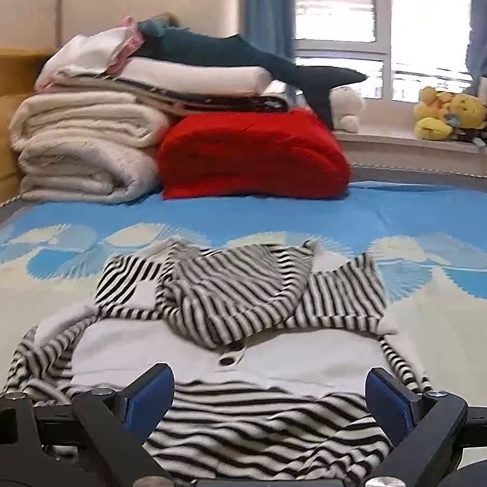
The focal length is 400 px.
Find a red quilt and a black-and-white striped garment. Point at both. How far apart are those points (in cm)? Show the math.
Red quilt: pixel (216, 154), depth: about 110.3 cm
Black-and-white striped garment: pixel (237, 429), depth: about 35.6 cm
Difference across the image: about 52.6 cm
Depth difference = 110.3 - 35.6 = 74.7 cm
Total distance = sqrt(difference across the image^2 + depth difference^2) = sqrt(52.6^2 + 74.7^2) = 91.4 cm
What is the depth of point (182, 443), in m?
0.365
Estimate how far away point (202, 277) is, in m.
0.620
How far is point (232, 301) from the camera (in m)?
0.561
